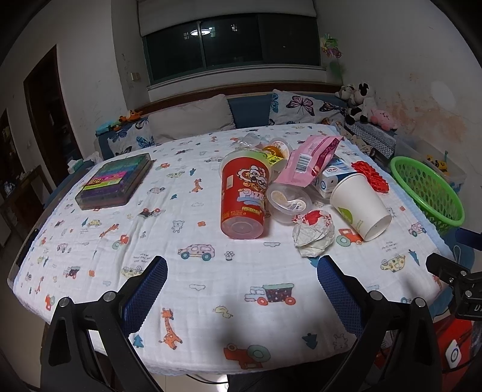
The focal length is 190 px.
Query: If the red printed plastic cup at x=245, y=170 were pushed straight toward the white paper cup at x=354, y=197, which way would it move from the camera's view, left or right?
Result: Right
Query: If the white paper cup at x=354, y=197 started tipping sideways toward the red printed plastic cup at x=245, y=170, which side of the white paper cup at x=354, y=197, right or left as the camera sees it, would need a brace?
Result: Left
